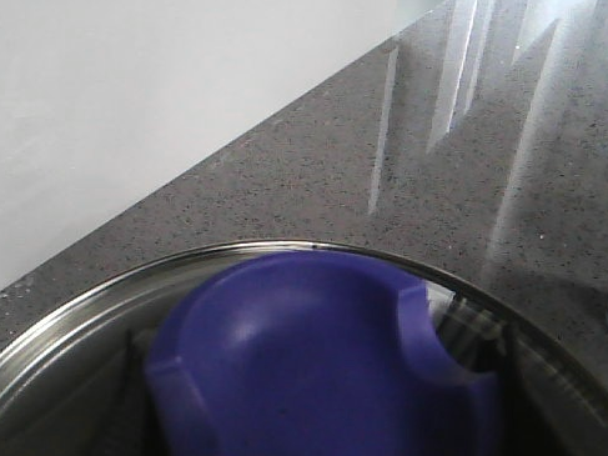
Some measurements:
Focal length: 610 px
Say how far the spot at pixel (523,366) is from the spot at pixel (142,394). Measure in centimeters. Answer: My estimate is 6.5 centimeters.
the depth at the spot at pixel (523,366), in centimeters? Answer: That's 10.4 centimeters.
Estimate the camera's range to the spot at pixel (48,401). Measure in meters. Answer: It's 0.083 meters away.
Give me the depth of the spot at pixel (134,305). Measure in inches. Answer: Its depth is about 7.8 inches.
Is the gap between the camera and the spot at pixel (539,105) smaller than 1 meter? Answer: Yes.
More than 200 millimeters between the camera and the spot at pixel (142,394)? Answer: No.
